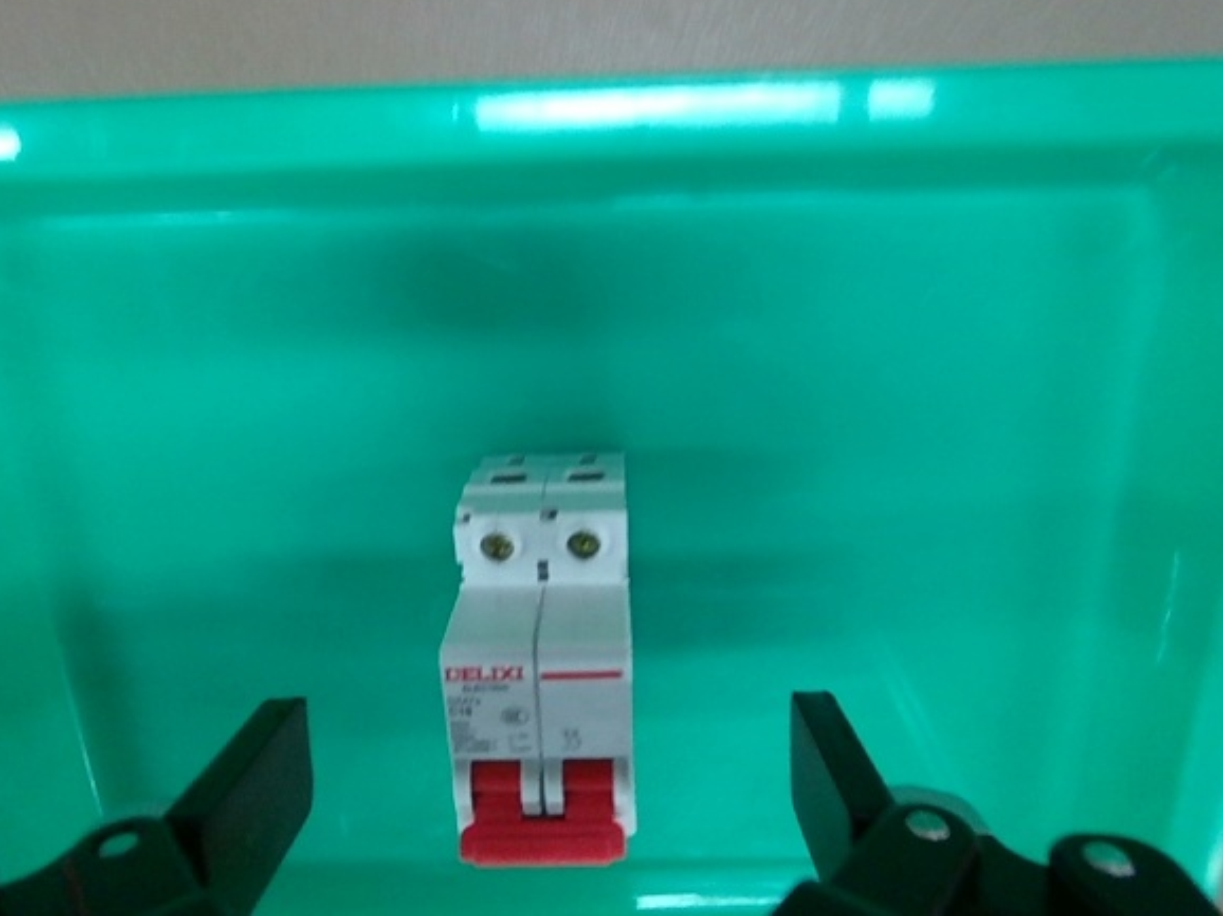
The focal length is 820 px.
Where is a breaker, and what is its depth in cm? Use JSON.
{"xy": [536, 656], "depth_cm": 14.9}
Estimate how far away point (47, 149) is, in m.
0.17
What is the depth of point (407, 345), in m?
0.20
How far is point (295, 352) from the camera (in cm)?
19.9
